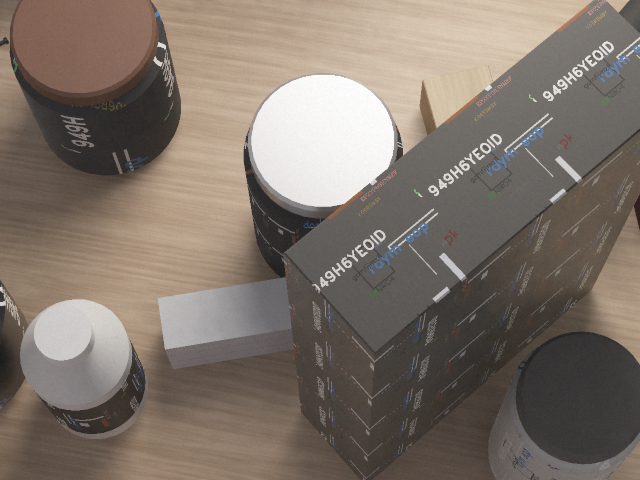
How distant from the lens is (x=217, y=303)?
0.919 m

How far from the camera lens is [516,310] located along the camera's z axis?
0.819 metres

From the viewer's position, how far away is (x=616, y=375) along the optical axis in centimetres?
79.5

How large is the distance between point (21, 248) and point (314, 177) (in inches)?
9.08

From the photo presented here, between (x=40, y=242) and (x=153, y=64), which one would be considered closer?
(x=153, y=64)

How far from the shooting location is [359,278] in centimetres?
65.8

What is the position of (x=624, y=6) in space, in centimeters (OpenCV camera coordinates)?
(19.2, -14.7, 100.7)

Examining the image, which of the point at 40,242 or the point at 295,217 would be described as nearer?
the point at 295,217

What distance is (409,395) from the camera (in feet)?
2.585

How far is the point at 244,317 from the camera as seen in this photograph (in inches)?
36.05

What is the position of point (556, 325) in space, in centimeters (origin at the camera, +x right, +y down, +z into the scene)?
(14.2, 5.1, 95.9)

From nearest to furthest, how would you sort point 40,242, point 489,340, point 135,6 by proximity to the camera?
point 489,340 < point 135,6 < point 40,242

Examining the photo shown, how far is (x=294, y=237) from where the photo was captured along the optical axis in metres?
0.875

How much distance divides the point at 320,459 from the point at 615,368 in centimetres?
21.2

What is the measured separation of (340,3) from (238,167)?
0.427ft

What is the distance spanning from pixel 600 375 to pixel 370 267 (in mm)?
189

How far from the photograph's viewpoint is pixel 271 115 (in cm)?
85.3
